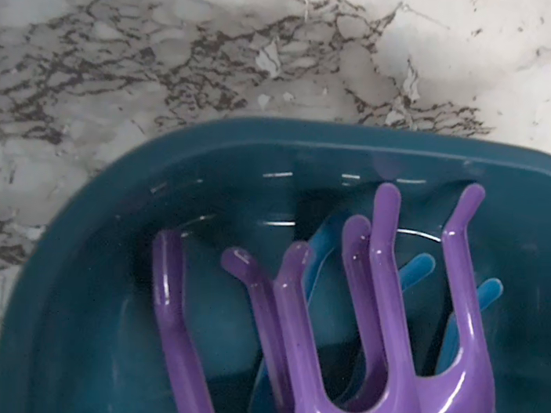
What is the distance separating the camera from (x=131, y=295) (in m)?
0.166

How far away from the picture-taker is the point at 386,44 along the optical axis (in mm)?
196

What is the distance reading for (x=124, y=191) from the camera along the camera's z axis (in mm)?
109

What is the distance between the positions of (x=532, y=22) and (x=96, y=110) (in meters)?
0.174

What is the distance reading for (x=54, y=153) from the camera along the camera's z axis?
0.168 meters

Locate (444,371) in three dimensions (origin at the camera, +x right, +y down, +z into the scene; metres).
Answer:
(0.055, 0.050, 0.161)

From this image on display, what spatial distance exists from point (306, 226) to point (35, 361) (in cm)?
9.2

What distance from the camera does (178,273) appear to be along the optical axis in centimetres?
15.8

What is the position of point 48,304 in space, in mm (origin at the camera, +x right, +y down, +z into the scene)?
(-41, 17, 107)

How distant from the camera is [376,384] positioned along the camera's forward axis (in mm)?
147

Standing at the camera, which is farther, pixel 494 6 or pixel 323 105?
pixel 494 6

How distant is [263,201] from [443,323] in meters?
0.076

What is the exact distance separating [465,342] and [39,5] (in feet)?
0.519

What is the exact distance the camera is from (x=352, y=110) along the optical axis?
19.2cm

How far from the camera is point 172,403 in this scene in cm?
16.7

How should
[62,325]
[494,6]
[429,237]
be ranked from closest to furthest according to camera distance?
1. [62,325]
2. [429,237]
3. [494,6]
